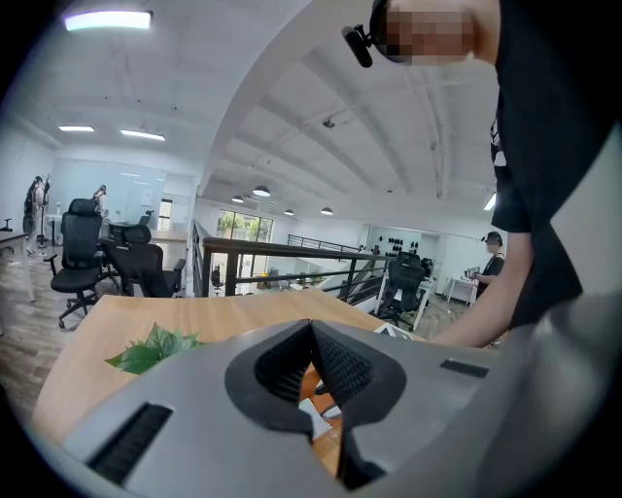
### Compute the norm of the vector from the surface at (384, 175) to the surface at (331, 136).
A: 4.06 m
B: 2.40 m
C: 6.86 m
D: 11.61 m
B

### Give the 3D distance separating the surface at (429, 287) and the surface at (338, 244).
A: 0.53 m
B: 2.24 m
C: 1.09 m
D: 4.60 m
D

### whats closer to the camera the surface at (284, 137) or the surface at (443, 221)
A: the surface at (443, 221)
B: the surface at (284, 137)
B

